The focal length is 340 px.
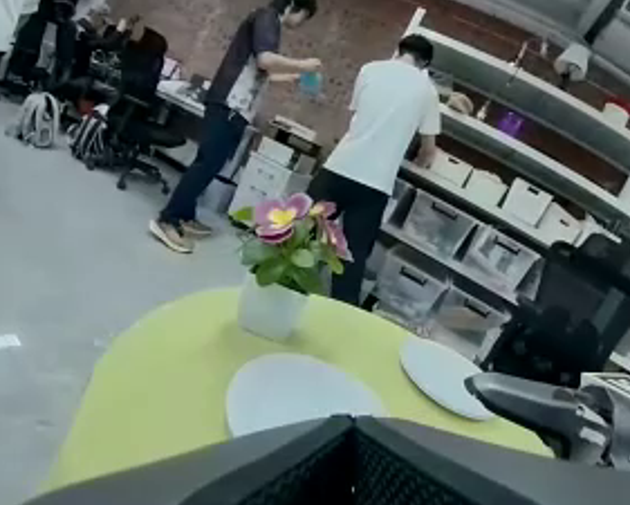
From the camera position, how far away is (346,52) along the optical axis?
2.69 m

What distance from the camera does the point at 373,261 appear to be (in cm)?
204.6

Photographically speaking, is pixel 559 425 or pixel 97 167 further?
pixel 97 167

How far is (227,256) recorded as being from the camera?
2072 millimetres

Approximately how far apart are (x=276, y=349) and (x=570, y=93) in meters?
2.94

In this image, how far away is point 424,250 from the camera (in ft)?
6.62

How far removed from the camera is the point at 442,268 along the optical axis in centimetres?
211.6

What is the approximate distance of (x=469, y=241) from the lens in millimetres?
1960

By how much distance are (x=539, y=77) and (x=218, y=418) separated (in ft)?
9.73

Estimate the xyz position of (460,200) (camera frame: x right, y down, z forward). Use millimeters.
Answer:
(953, -345, 2095)

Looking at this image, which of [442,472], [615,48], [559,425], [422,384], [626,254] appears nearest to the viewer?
[442,472]

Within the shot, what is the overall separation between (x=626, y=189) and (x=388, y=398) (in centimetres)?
230.4

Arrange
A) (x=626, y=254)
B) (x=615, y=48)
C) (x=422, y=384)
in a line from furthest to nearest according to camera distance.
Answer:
(x=615, y=48) > (x=626, y=254) > (x=422, y=384)

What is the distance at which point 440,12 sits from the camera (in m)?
2.38

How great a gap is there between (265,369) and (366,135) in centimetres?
147.9

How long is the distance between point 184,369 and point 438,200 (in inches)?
73.58

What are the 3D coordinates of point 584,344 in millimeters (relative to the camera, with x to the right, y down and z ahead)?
(1139, 394, 1164)

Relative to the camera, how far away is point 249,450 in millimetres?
86

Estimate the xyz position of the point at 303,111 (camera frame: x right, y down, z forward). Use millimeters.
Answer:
(-110, -1238, 2862)

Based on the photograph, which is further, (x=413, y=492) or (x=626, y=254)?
(x=626, y=254)

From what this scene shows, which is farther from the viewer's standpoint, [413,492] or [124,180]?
[124,180]

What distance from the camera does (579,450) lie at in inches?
6.73

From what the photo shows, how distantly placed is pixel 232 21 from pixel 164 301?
3.03 meters
